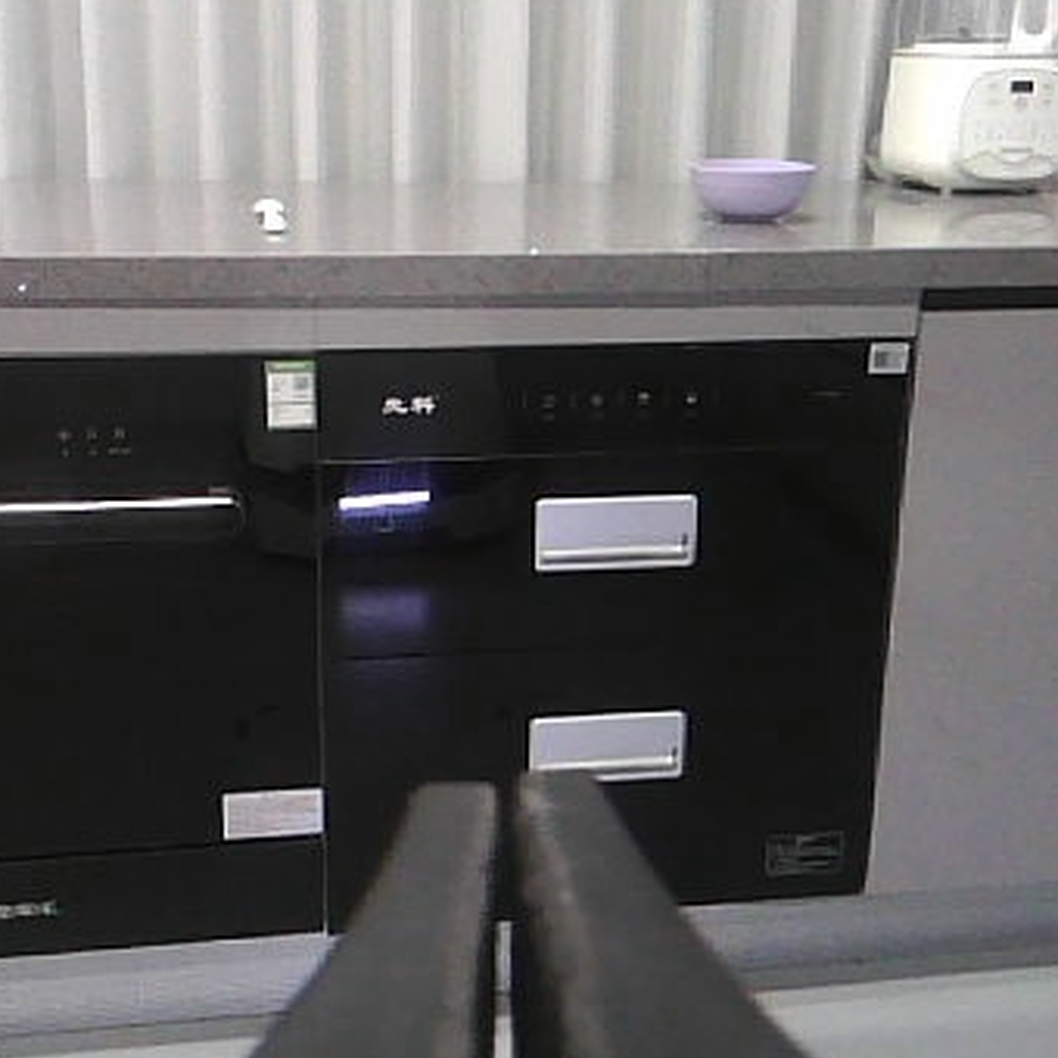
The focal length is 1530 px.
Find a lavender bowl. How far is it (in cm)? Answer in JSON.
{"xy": [754, 188], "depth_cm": 157.7}
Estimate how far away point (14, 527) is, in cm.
139.8
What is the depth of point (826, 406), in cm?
149.9
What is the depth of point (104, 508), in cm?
140.5
